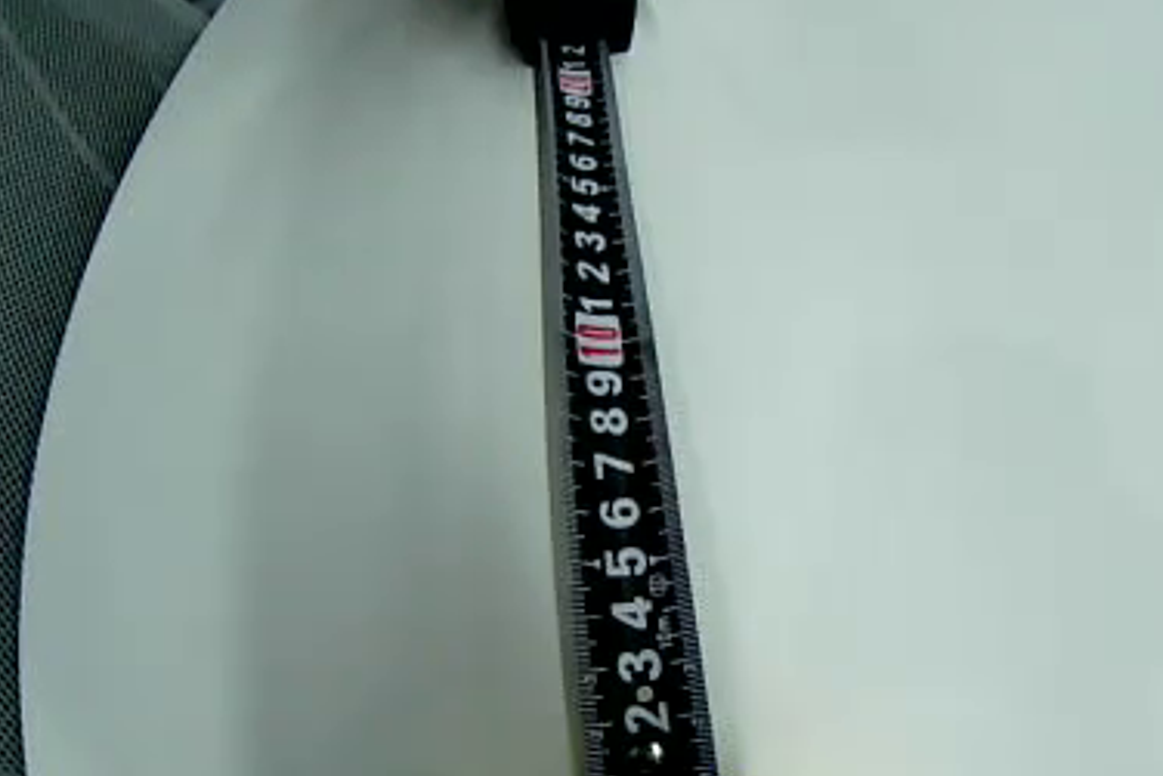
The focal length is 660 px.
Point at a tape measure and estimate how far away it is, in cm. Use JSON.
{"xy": [635, 675], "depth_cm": 11.8}
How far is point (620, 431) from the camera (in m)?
0.138
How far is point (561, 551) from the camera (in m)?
0.140
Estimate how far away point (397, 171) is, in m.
0.175
